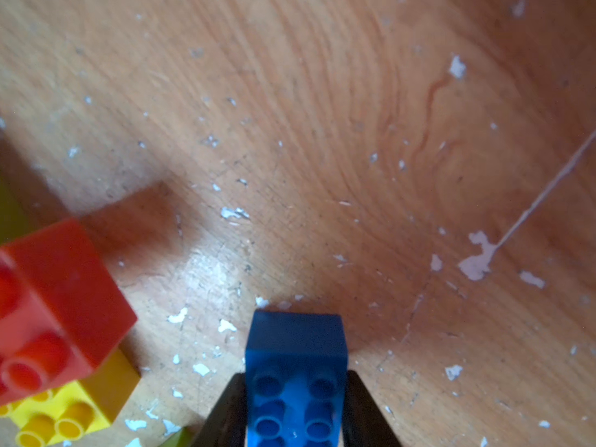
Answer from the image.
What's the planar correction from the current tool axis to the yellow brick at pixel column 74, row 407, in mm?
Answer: left by 75mm, then down by 3mm
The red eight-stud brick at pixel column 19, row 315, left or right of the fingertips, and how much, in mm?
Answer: left by 59mm
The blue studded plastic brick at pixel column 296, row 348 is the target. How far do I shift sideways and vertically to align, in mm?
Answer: left by 0mm, then up by 20mm
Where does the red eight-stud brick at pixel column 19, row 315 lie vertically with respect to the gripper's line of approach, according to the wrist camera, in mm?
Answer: up by 47mm
